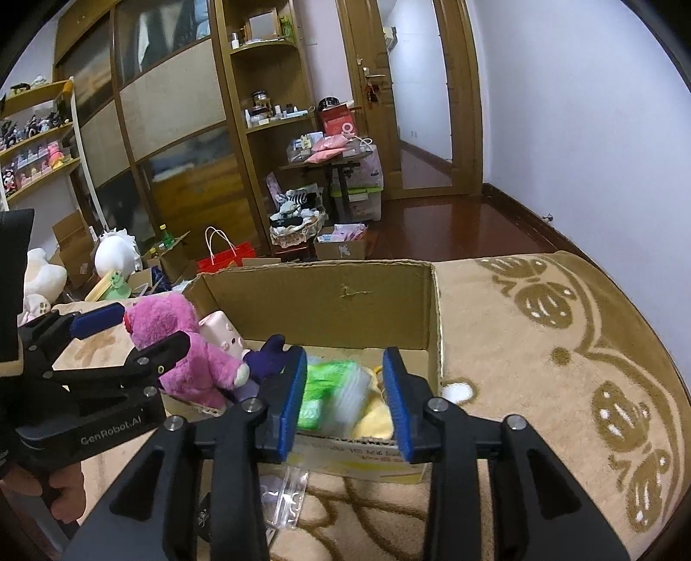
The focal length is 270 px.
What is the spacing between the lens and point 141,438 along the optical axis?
203mm

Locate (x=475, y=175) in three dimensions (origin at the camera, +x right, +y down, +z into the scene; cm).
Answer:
(99.4, -84.2, 172.9)

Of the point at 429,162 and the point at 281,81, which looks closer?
the point at 281,81

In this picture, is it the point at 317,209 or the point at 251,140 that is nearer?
the point at 251,140

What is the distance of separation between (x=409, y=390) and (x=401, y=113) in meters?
1.94

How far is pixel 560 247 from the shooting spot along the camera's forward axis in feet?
3.45

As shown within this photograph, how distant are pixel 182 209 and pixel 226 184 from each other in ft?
1.12

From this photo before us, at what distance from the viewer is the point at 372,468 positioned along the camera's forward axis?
13.3 centimetres

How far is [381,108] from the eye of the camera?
146.0 cm

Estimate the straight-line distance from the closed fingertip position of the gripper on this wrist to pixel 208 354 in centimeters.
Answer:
10.9

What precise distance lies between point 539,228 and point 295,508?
1665 mm

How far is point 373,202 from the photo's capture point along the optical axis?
1.47 m

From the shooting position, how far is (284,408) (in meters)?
0.07

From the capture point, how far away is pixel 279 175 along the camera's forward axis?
134.7 cm

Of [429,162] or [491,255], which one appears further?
[429,162]

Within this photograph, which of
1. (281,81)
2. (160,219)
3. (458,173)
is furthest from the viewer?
(458,173)

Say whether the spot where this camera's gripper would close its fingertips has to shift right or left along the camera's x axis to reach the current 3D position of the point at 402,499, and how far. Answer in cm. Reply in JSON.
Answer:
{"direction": "right", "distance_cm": 4.3}

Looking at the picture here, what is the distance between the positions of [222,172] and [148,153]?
47.3 centimetres

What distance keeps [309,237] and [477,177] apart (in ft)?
4.64

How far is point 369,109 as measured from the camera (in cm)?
145.8

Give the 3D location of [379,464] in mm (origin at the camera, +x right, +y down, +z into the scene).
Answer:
(20, 101, 126)

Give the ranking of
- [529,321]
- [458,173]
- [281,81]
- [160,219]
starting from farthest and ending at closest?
[458,173], [160,219], [281,81], [529,321]

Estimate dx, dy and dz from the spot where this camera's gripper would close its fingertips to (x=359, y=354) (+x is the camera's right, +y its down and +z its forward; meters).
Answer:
(0.015, 0.035, 0.145)

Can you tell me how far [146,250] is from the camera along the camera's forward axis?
4.320 feet

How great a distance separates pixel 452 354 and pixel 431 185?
1895mm

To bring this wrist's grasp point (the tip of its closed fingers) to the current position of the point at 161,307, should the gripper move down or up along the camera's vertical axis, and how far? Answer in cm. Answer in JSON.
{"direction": "up", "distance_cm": 2.0}

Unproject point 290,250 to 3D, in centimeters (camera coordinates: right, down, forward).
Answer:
(-25.3, -16.8, 123.6)
